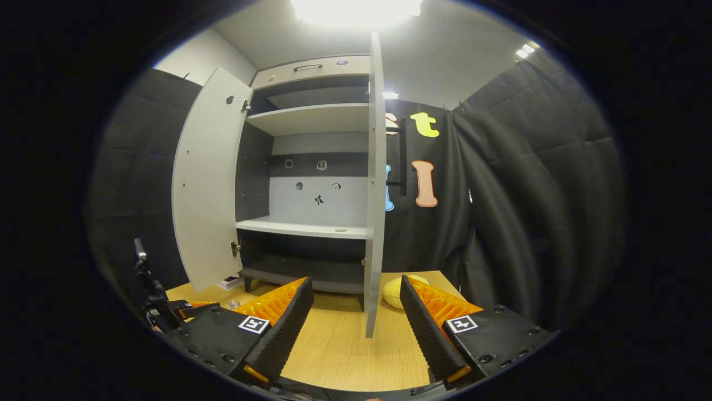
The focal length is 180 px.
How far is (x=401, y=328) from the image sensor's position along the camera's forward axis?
0.456 m

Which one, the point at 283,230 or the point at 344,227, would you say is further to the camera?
the point at 344,227

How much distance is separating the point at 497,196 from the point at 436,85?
1.122m

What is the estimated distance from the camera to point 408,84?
1086mm

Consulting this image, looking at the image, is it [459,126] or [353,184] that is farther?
[459,126]

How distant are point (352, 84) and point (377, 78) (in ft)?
1.294

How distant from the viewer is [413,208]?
3.178 feet

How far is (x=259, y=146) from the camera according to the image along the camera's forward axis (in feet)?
2.022

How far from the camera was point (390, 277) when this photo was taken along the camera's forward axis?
914 millimetres

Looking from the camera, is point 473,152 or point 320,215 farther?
point 473,152

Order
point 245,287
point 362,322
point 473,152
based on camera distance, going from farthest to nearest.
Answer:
point 473,152 → point 245,287 → point 362,322

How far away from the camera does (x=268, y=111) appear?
1.957 ft

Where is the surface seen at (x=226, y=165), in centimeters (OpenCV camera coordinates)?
(-42.5, -14.4, 45.0)

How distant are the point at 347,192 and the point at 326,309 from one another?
1.820ft

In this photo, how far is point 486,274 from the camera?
2.411 feet

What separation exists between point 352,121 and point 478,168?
0.820 metres

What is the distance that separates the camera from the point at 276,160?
2.392ft

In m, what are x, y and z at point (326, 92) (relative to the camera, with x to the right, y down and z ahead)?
(-0.121, -0.506, 0.574)

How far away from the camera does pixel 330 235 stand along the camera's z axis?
0.516m

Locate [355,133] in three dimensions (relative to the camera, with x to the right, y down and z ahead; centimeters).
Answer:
(-0.9, -34.9, 71.6)

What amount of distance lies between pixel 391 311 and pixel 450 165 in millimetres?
1010

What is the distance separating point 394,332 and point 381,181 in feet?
1.835

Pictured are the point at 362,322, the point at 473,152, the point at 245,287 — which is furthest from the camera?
the point at 473,152
